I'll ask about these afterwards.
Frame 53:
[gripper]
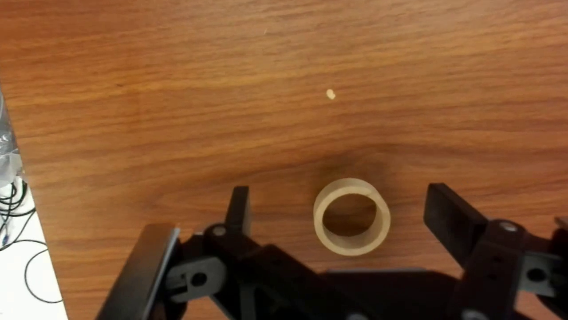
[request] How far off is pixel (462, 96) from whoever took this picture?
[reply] 0.171 m
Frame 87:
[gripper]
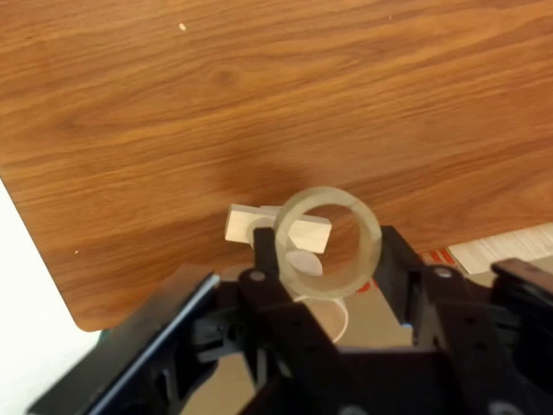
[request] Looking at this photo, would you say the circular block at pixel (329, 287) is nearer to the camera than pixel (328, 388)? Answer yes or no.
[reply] no
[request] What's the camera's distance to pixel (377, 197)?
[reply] 0.412 m
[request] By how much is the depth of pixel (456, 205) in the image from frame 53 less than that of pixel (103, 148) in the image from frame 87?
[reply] 0.223 m
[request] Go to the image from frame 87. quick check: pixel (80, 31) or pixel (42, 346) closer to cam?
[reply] pixel (80, 31)
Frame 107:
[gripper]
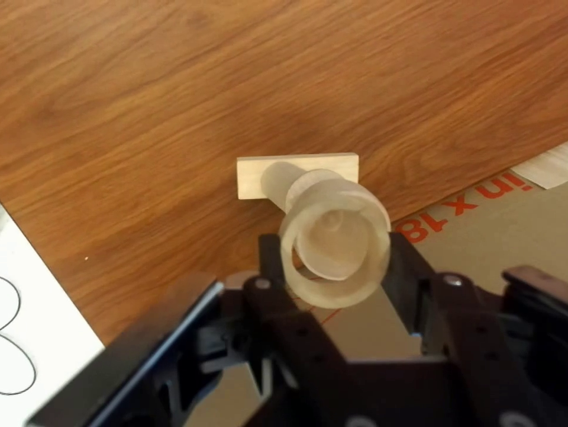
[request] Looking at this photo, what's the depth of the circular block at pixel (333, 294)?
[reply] 0.168 m
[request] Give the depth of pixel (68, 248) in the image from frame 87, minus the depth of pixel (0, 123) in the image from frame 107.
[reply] 0.069 m
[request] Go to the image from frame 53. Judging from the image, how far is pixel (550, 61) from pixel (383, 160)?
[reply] 0.096 m
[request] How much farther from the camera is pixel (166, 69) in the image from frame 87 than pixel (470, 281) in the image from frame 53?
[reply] 0.258 m
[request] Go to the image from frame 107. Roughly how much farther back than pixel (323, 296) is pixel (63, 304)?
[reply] 0.988 m
